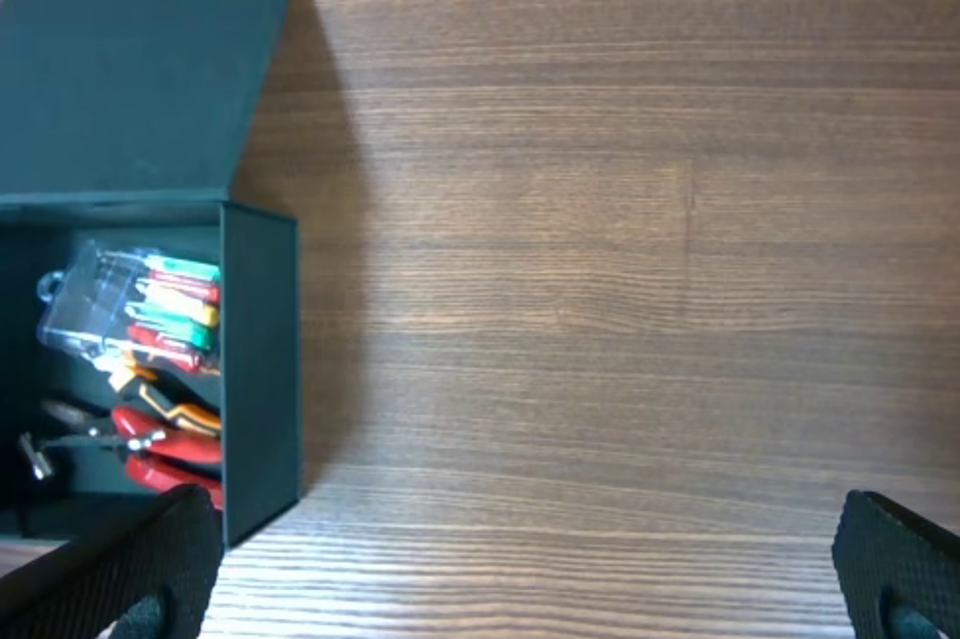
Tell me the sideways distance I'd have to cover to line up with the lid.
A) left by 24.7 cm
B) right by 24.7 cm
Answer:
A
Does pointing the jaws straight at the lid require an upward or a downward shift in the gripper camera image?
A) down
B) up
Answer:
B
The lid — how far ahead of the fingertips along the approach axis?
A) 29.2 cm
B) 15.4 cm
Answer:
A
